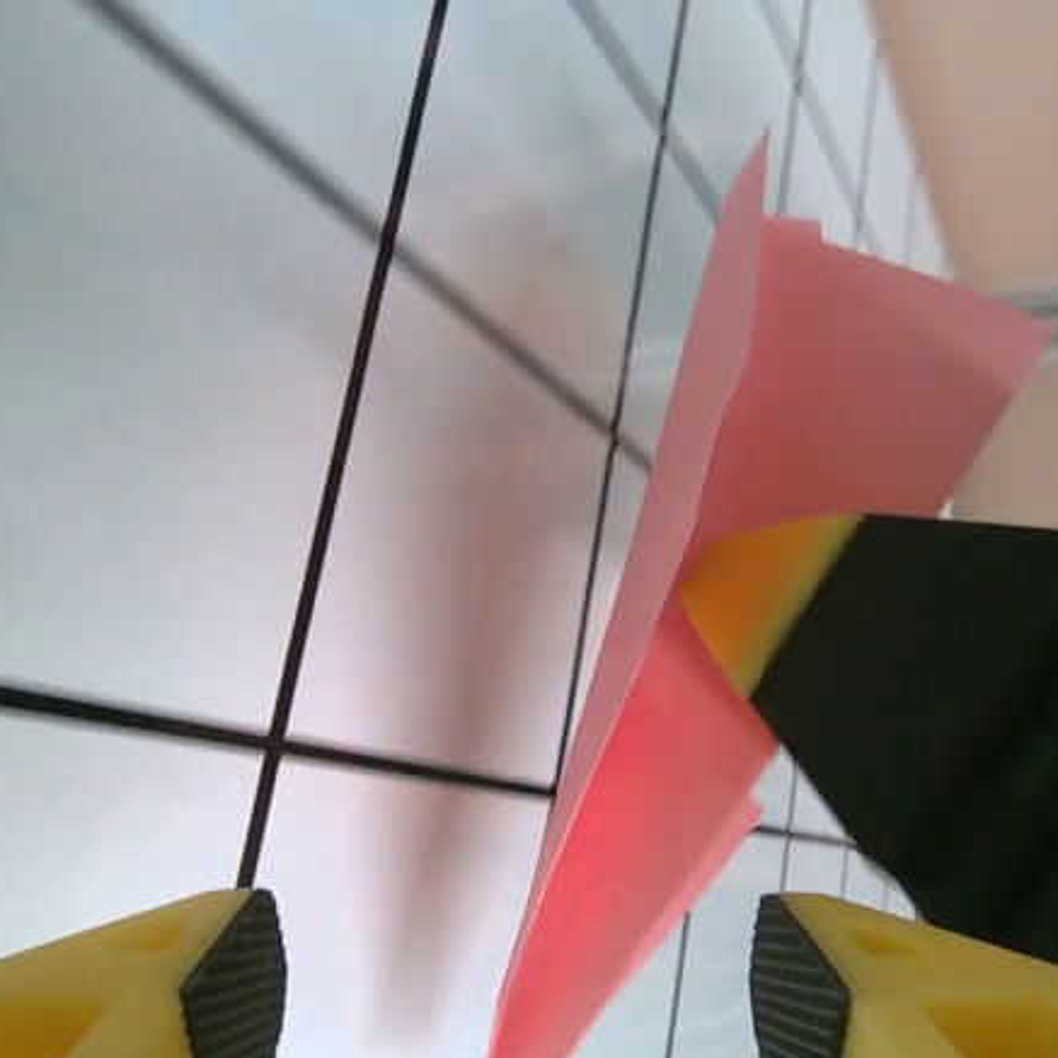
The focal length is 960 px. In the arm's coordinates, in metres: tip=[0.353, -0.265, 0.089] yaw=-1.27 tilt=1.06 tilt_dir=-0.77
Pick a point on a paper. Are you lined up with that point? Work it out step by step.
Paper: at (843, 386)
Going straight down, the gripper lands at: (54, 818)
Gap right in the image ≈ 0.115 m
Gap up in the image ≈ 0.071 m
Image right, in the arm's axes = (cos(yaw), sin(yaw)) = (cos(-1.27), sin(-1.27)) = (0.296, -0.955)
Image up, in the arm's axes = (-sin(yaw), cos(yaw)) = (0.955, 0.296)
Move = gap right × image right + gap up × image up = 0.115 × (0.296, -0.955) + 0.071 × (0.955, 0.296) = (0.102, -0.089) m
Goal = tip + move = (0.353, -0.265) + (0.102, -0.089) = (0.455, -0.354) m
Length of the move = √(0.102² + (-0.089)²) = 0.135 m
Lined up (within 0.02 m)? 0.135 ≥ 0.02, so no
